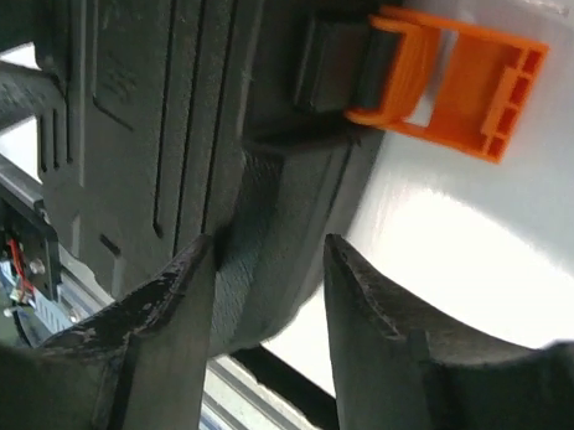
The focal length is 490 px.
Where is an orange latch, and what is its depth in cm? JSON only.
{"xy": [492, 68], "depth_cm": 13.6}
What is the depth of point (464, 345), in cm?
7.0
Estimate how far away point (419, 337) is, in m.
0.074
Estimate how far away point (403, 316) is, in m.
0.087
